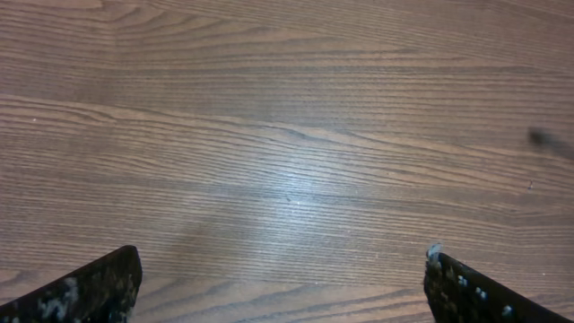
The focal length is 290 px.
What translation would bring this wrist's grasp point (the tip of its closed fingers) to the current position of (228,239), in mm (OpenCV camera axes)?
(-57, 41, 188)

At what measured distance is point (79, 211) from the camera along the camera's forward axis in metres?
0.27

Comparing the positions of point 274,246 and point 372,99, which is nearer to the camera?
point 274,246

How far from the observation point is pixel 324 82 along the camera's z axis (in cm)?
33.7

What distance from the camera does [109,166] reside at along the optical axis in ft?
0.93

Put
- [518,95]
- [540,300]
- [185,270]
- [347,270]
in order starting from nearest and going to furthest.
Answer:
[185,270], [347,270], [540,300], [518,95]

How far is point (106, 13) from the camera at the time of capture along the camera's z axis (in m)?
0.32

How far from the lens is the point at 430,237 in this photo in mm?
313

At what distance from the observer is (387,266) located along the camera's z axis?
0.982ft

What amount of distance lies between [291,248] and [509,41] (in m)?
0.40

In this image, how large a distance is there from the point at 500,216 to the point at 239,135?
309mm

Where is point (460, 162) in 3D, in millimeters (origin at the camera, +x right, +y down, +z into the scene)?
(201, 1, 338)

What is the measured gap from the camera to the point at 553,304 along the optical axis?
0.32 meters

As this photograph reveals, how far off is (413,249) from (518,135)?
20.5 cm

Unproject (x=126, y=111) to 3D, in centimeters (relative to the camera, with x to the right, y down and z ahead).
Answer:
(-16.6, -5.2, 29.8)

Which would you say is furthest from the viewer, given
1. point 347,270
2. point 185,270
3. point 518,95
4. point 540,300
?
point 518,95

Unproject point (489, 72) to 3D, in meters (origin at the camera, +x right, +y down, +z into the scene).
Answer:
(0.261, -0.116, 0.374)

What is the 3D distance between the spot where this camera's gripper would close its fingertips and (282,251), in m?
0.20

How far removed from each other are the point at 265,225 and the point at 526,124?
1.145 ft

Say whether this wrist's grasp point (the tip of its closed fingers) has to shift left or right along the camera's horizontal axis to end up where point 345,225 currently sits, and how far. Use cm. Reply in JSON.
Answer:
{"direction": "right", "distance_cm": 6.1}

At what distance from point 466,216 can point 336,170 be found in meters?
0.16

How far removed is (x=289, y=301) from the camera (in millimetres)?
279

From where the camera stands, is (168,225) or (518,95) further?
(518,95)

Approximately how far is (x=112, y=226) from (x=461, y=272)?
289 mm

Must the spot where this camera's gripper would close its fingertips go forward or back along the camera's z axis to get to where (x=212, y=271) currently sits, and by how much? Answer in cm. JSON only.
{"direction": "forward", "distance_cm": 18.0}

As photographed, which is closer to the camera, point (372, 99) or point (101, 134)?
point (101, 134)

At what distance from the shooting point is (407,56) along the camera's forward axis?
36.2 cm
